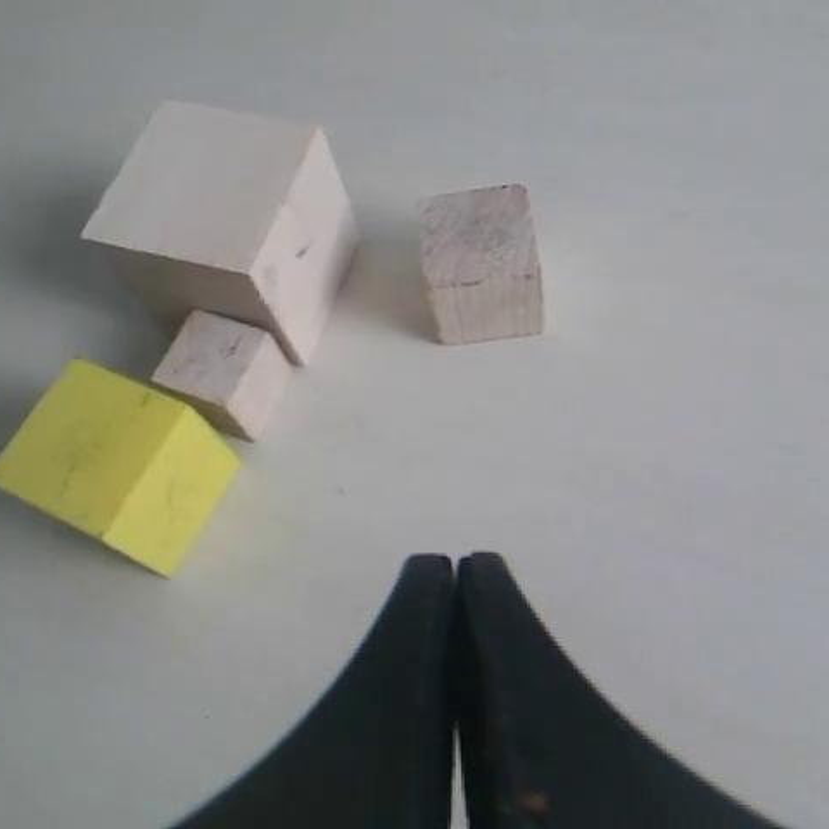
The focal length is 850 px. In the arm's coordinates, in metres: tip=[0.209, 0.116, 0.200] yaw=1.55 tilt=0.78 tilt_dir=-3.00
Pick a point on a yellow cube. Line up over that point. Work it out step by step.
Yellow cube: at (111, 456)
Going straight down, the gripper lands at: (524, 703)
Offset right in the image ≈ -0.155 m
Offset up in the image ≈ 0.086 m
Image right, in the arm's axes = (cos(yaw), sin(yaw)) = (cos(1.55), sin(1.55)) = (0.021, 1.000)
Image up, in the arm's axes = (-sin(yaw), cos(yaw)) = (-1.000, 0.021)
Move = offset right * image right + offset up * image up = -0.155 * (0.021, 1.000) + 0.086 * (-1.000, 0.021) = (-0.089, -0.153) m
Goal = tip + move = (0.209, 0.116) + (-0.089, -0.153) = (0.120, -0.037) m
Length of the move = sqrt((-0.089)^2 + (-0.153)^2) = 0.177 m
Lined up before moving (within 0.02 m)? 0.177 >= 0.02, so no
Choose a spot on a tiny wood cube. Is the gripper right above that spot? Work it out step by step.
Tiny wood cube: at (223, 363)
Going straight down, the gripper lands at: (524, 703)
Offset right in the image ≈ -0.125 m
Offset up in the image ≈ 0.134 m
Image right, in the arm's axes = (cos(yaw), sin(yaw)) = (cos(1.55), sin(1.55)) = (0.021, 1.000)
Image up, in the arm's axes = (-sin(yaw), cos(yaw)) = (-1.000, 0.021)
Move = offset right * image right + offset up * image up = -0.125 * (0.021, 1.000) + 0.134 * (-1.000, 0.021) = (-0.137, -0.122) m
Goal = tip + move = (0.209, 0.116) + (-0.137, -0.122) = (0.072, -0.006) m
Length of the move = sqrt((-0.137)^2 + (-0.122)^2) = 0.183 m
Lined up (within 0.02 m)? 0.183 >= 0.02, so no
